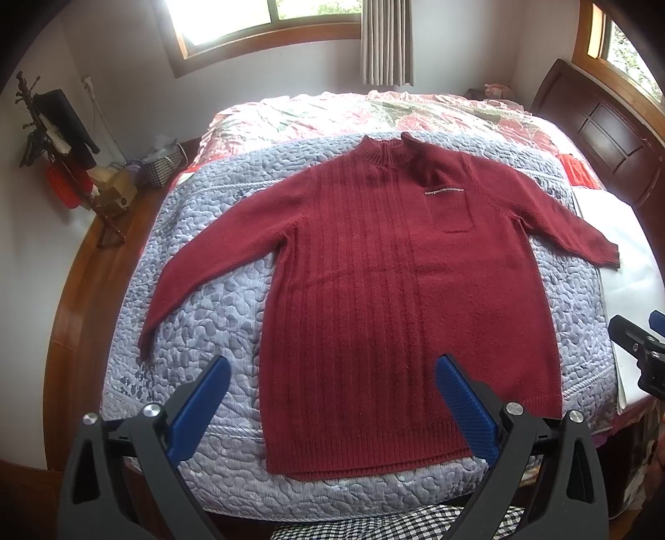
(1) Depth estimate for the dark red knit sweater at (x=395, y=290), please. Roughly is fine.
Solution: Approximately 368 mm.
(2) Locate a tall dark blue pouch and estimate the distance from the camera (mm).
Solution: No tall dark blue pouch in this image.
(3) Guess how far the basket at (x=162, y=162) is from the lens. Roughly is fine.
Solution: Approximately 1618 mm.
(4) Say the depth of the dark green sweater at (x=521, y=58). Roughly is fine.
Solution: Not found.
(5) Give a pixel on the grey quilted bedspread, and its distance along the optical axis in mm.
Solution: (x=199, y=312), 363 mm
